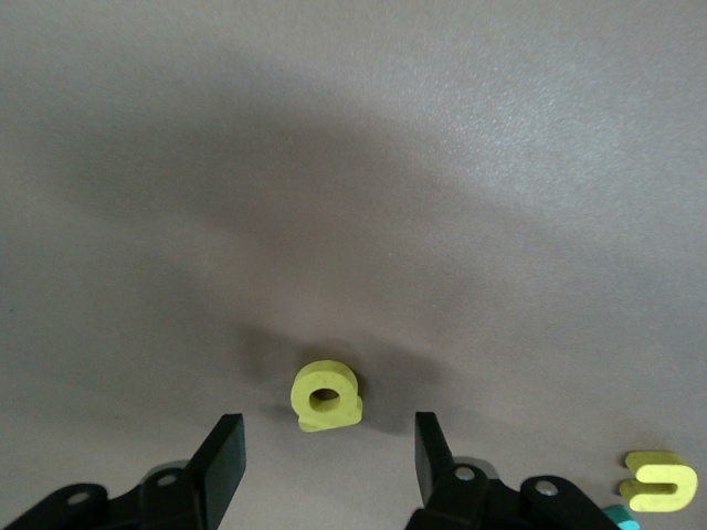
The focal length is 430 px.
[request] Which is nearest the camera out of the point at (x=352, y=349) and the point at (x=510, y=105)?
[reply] the point at (x=510, y=105)
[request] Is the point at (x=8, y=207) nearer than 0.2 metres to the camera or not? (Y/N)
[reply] Y
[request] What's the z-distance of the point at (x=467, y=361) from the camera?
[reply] approximately 0.158 metres
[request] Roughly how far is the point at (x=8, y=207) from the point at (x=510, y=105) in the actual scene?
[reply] approximately 0.168 metres
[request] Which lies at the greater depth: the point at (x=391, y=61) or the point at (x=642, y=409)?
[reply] the point at (x=642, y=409)
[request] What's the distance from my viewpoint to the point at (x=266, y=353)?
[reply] approximately 0.159 metres
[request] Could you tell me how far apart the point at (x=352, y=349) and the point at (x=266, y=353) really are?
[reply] approximately 0.032 metres
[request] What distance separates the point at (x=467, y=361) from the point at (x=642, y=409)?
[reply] approximately 0.071 metres
